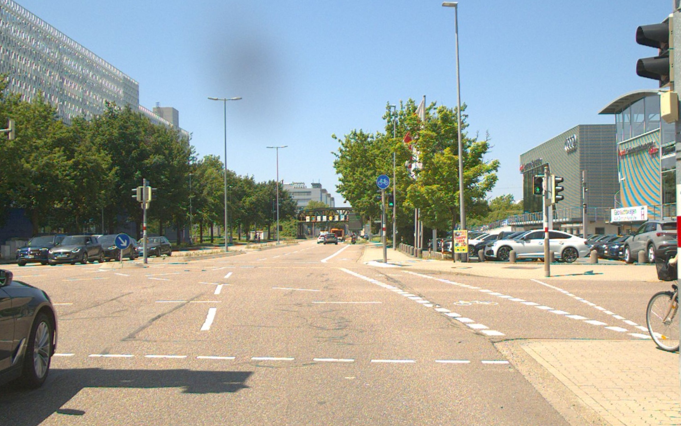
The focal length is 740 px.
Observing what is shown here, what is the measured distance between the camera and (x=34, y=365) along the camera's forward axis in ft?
22.3

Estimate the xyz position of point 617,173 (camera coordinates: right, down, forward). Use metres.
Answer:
(28.28, -3.85, 74.27)

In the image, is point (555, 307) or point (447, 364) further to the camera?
point (555, 307)

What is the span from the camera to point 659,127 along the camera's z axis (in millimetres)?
53579

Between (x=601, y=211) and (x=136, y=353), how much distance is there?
7147cm

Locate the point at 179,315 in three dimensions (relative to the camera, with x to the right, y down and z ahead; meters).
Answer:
(-2.72, 1.65, 12.71)

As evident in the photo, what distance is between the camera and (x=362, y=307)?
13794 millimetres

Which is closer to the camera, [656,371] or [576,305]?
[656,371]

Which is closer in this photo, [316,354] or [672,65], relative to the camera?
[672,65]

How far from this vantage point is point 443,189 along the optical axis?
1298 inches

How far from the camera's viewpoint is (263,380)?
7366 millimetres

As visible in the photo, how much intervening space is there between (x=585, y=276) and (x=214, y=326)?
14.3 meters

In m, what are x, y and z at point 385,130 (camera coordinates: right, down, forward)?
(4.05, -7.11, 66.87)

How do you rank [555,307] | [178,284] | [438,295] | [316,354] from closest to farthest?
1. [316,354]
2. [555,307]
3. [438,295]
4. [178,284]

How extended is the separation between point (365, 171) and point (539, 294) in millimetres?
47694

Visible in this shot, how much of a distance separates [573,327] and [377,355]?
3.77 metres

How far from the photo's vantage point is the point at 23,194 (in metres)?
67.1

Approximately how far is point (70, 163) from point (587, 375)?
57681mm

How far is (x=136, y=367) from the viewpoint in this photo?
7943 millimetres

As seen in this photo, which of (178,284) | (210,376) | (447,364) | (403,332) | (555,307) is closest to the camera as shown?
(210,376)

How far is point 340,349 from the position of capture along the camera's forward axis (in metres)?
9.10

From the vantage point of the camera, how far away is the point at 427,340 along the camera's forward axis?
9868mm

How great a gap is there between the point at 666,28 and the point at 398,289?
39.2 ft
